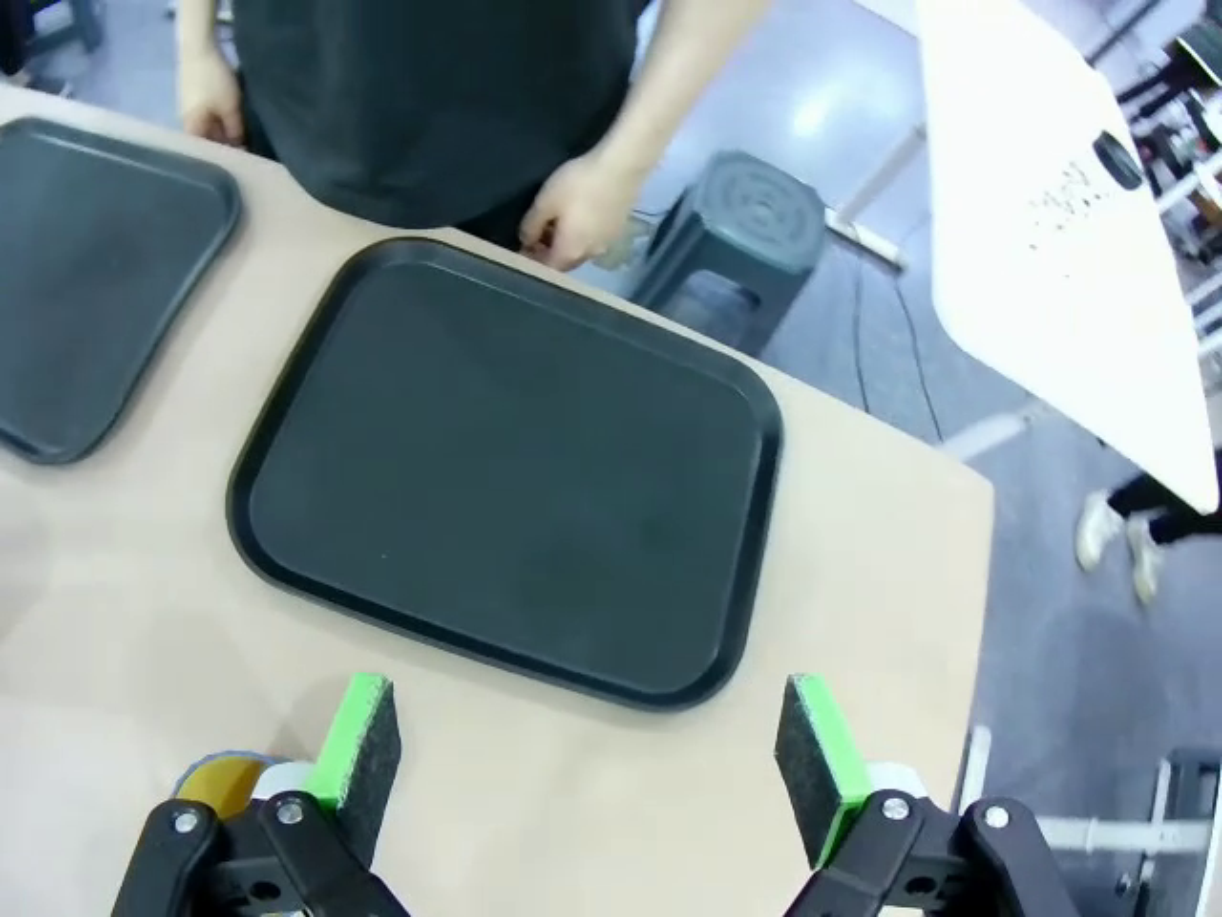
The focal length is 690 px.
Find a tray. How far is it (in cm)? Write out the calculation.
Position in the image: (493, 467)
Edges: (277, 383), (758, 565)
Span in the image = √((758 - 277)² + (565 - 383)²) = 514 px
Real span ≈ 34.6 cm
Distance from the camera = focal length × real span / span in the image = 690 × 34.6 / 514 = 46.4 cm
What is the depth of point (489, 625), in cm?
41.3
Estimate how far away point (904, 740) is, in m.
0.472
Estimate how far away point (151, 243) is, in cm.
41.9
